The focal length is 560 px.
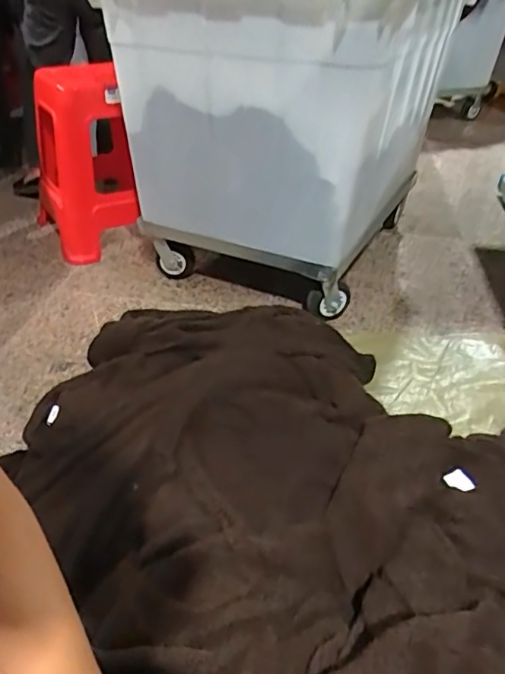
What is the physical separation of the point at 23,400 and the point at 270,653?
813 mm

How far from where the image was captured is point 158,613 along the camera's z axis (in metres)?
0.663

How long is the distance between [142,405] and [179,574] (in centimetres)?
30.8

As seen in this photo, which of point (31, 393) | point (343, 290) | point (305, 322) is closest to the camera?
point (305, 322)

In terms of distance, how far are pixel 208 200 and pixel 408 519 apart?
3.136 feet

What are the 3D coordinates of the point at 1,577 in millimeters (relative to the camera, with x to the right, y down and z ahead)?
(-152, 145, 327)

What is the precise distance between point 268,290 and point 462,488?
2.970 ft

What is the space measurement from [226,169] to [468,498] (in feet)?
3.006

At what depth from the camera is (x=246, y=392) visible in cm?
95.0

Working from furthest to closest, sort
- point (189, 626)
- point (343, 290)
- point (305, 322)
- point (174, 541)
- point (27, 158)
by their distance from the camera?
point (27, 158) → point (343, 290) → point (305, 322) → point (174, 541) → point (189, 626)

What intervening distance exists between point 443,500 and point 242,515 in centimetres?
30.0

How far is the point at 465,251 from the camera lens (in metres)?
1.916

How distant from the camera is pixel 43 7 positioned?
2.090 metres

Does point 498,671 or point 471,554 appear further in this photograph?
point 471,554

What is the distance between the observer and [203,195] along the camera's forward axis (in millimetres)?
1445

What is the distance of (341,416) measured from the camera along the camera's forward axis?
0.945 meters

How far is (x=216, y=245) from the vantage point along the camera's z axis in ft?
5.017

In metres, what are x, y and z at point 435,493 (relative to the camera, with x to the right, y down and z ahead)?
(0.271, 0.232, 0.832)

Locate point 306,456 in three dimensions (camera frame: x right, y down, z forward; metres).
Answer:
(0.088, 0.194, 0.903)

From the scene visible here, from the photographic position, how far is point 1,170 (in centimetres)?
258.0

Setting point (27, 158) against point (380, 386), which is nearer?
point (380, 386)

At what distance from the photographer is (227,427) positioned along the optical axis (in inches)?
35.82

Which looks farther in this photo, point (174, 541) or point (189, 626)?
point (174, 541)
